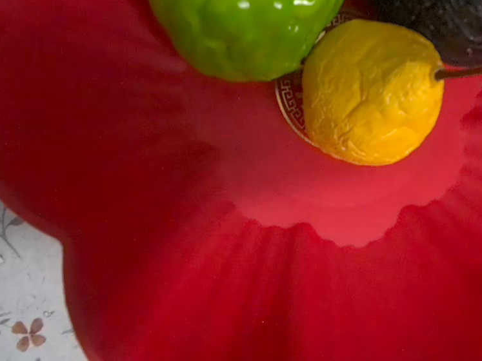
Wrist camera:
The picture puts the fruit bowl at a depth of 176 millimeters.
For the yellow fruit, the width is 49 millimeters.
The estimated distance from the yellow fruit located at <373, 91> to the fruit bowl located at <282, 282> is 81 millimeters.
